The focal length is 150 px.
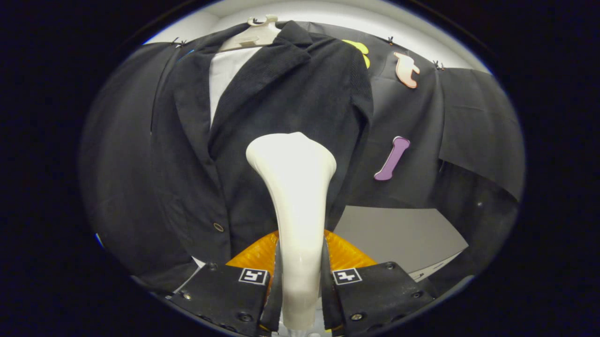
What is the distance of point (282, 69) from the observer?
15.4 cm

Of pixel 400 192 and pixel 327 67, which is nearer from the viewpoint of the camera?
pixel 327 67

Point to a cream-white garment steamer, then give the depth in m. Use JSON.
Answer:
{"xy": [295, 206], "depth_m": 0.115}

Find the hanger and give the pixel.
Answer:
(253, 35)

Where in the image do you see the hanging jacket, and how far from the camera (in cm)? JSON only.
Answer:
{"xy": [275, 103], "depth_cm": 17.9}

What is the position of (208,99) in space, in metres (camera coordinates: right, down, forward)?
(-0.143, -0.129, 0.172)

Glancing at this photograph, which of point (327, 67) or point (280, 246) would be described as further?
point (327, 67)

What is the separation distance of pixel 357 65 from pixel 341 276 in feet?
0.98

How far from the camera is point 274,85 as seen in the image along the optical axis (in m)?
0.17

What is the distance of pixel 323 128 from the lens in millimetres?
195

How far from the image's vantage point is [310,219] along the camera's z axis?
0.375ft

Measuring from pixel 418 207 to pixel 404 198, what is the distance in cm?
15.0

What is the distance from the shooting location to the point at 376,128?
0.65 m

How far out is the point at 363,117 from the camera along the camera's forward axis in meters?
0.20

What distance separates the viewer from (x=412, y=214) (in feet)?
1.55

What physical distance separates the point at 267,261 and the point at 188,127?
21.7 cm

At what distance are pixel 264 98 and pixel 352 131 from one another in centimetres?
13.2

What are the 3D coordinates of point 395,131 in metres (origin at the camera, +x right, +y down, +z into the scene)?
(0.471, -0.256, 0.662)

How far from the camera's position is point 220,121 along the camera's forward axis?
0.548 feet
